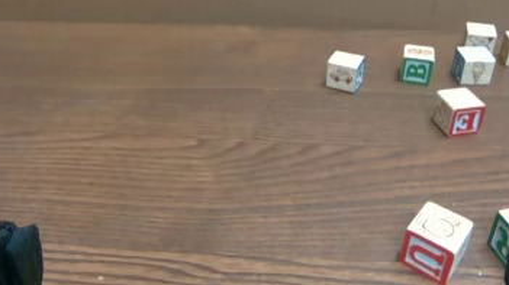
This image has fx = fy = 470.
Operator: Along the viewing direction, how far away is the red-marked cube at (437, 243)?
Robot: 27.1cm.
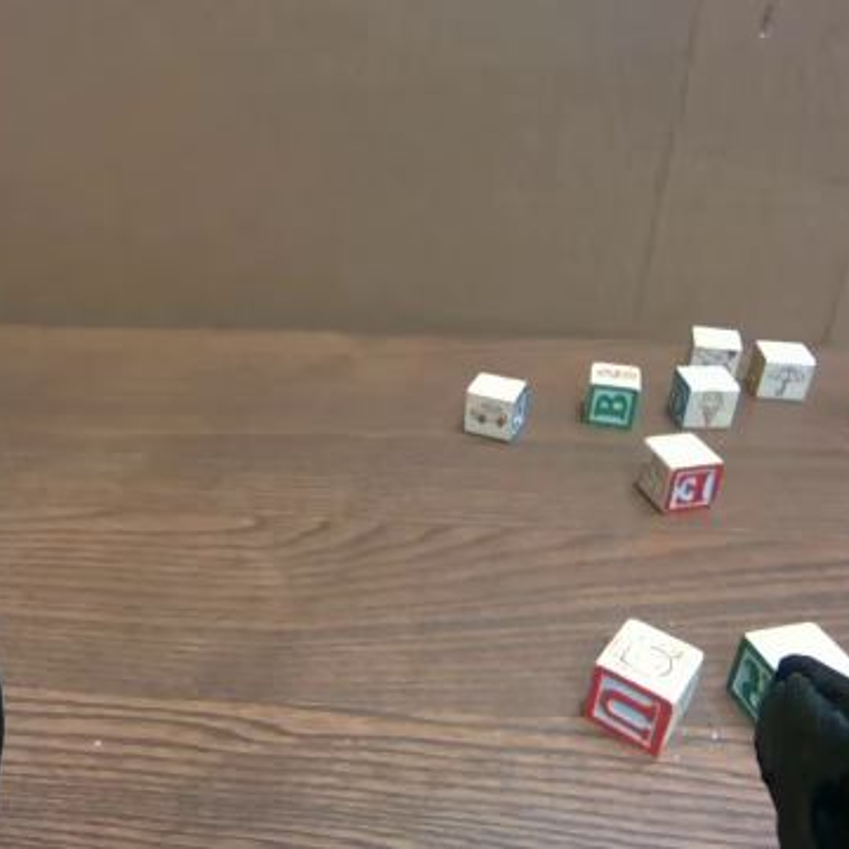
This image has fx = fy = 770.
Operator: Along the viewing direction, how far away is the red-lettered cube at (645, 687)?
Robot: 27.0cm.
